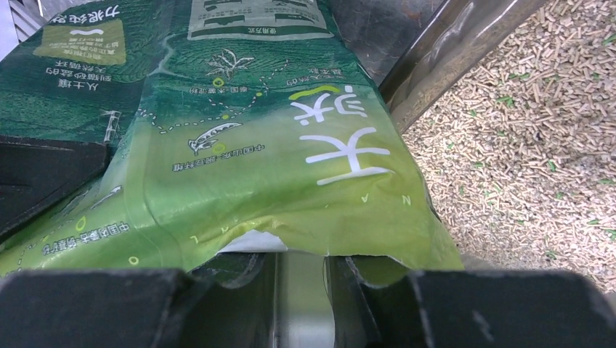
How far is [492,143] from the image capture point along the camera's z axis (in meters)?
0.236

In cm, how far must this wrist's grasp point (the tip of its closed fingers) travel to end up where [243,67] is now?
7.5

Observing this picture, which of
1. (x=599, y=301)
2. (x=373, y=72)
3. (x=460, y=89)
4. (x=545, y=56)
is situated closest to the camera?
(x=599, y=301)

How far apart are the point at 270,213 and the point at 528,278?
3.10 inches

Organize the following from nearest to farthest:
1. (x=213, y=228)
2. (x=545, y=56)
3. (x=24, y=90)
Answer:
(x=213, y=228) → (x=24, y=90) → (x=545, y=56)

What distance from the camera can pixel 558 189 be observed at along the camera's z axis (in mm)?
228

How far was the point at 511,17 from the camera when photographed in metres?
0.127

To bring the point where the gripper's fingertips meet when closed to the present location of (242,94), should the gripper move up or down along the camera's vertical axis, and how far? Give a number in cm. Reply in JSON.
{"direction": "up", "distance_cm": 5.4}

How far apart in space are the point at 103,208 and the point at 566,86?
0.881 ft

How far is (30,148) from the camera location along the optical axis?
148mm

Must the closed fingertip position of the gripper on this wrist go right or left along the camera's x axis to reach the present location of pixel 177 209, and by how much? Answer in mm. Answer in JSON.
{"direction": "left", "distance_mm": 43}

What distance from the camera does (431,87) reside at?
0.531 ft

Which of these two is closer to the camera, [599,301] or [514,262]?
[599,301]

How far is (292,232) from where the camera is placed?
92 millimetres

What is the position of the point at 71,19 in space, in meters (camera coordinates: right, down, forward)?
(-0.146, -0.097, 0.192)

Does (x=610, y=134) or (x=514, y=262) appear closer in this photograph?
(x=610, y=134)

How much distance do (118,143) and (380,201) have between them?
0.142 m

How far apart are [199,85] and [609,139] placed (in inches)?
9.91

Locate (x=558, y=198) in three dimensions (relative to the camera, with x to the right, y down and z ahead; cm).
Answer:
(18.8, 1.8, 23.2)

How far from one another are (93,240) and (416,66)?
0.178 metres

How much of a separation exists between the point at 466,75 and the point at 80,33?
25.6 cm

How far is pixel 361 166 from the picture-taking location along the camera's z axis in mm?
101

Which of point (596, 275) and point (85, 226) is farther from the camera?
point (596, 275)

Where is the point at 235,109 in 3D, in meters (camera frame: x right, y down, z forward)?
(-0.031, -0.028, 0.135)

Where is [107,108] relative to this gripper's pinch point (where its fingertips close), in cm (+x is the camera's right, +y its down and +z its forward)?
(-10.8, -5.4, 2.2)

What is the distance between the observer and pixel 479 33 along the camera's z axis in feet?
0.452

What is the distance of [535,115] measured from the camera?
0.697 feet
